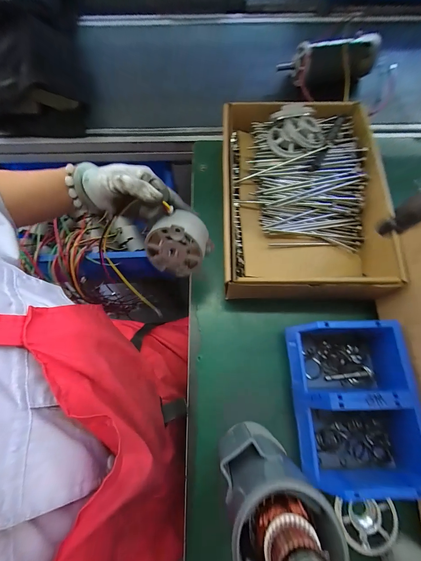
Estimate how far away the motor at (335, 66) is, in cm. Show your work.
Opposite edges: (276, 66), (378, 54)
Real size ≈ 25.9 cm
Apparent size = √((378 - 276)² + (66 - 54)²) = 103 px
Focal length ≈ 250 px
Depth = focal length · real size / apparent size = 250 · 25.9 / 103 = 62.9 cm
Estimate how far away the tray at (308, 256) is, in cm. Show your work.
Opposite edges: (316, 102), (316, 298)
Real size ≈ 36.2 cm
Apparent size = 298 - 102 = 196 px
Depth = focal length · real size / apparent size = 250 · 36.2 / 196 = 46.2 cm
